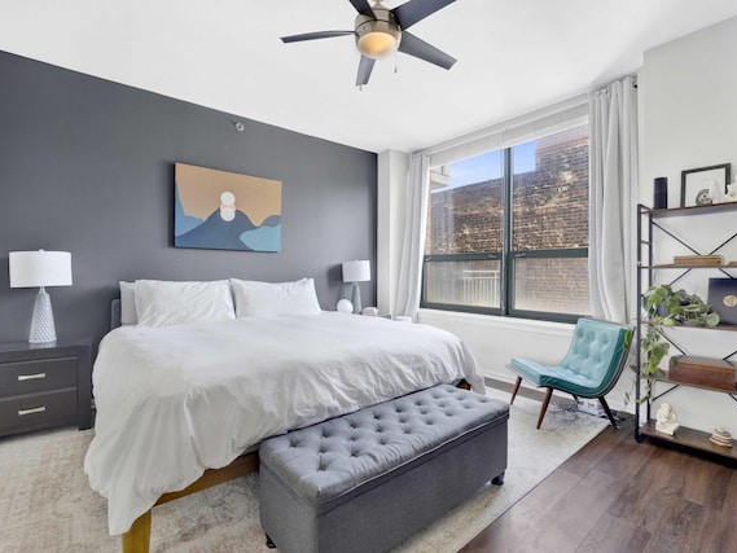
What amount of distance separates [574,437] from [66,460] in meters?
3.26

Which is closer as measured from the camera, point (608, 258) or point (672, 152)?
point (672, 152)

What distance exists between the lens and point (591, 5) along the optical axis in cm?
213

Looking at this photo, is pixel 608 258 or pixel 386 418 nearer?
pixel 386 418

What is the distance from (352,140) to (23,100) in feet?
9.68

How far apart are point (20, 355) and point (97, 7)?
2290 mm

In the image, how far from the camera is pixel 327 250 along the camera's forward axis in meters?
4.51

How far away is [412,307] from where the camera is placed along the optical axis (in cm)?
465

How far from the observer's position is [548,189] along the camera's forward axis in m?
3.61

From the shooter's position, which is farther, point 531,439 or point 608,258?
point 608,258

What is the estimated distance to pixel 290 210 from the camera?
13.8 ft

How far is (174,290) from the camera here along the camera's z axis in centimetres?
309

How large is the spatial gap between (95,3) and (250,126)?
1.70 meters

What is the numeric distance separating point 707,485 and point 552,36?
2876 millimetres

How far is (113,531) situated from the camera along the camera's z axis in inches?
52.4

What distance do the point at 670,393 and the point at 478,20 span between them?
284 cm

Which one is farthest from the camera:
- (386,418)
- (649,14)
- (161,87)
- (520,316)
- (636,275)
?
(520,316)

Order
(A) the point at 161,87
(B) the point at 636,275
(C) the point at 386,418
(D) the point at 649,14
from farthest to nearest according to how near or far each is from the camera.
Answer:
(A) the point at 161,87
(B) the point at 636,275
(D) the point at 649,14
(C) the point at 386,418

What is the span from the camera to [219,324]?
290cm

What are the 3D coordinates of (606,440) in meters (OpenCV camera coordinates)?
(1.63, 1.12, 2.42)

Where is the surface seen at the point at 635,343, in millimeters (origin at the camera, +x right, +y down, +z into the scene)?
(2037, 514, 2695)

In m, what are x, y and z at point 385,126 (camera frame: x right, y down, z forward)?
(0.19, -1.65, 3.99)

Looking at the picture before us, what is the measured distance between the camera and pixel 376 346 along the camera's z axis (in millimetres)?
2146
